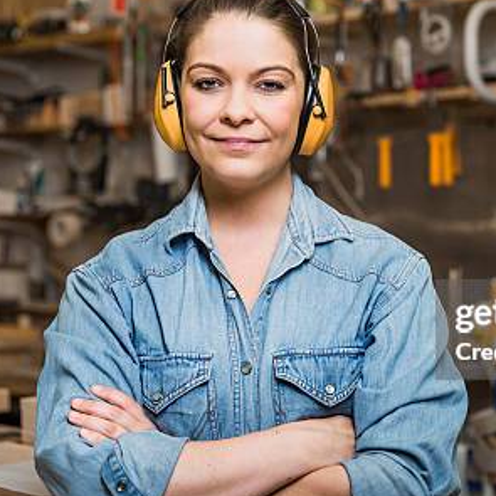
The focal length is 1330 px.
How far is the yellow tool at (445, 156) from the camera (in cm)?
424.2
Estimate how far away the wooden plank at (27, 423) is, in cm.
254.7
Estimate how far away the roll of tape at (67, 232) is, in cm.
543.8
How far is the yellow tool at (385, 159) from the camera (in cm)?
443.0
